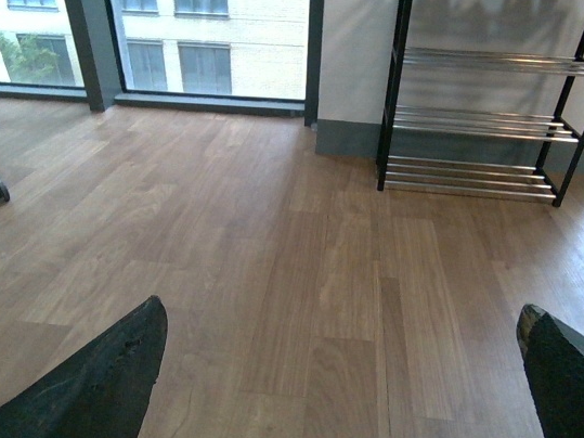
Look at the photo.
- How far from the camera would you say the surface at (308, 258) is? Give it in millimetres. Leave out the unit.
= 938
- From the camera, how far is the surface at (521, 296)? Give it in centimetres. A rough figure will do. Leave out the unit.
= 85
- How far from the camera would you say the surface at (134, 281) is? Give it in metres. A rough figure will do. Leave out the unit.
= 0.87
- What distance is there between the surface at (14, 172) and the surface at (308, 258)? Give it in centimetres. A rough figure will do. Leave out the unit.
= 94
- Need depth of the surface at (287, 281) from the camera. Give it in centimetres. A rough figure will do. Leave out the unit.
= 87
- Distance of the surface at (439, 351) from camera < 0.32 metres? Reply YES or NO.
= NO
